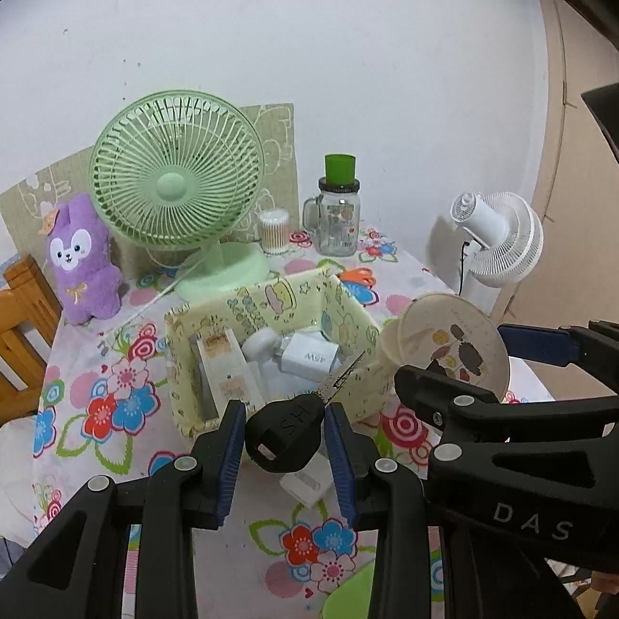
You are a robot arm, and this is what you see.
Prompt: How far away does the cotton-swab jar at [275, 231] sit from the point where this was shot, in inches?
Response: approximately 20 inches

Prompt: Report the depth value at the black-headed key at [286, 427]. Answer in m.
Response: approximately 0.12 metres

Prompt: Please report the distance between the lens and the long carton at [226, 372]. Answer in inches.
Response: approximately 11 inches

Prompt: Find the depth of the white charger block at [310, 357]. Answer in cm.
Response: approximately 32 centimetres

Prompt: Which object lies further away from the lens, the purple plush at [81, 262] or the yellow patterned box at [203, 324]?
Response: the purple plush

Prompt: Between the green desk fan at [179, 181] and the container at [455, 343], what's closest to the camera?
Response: the container

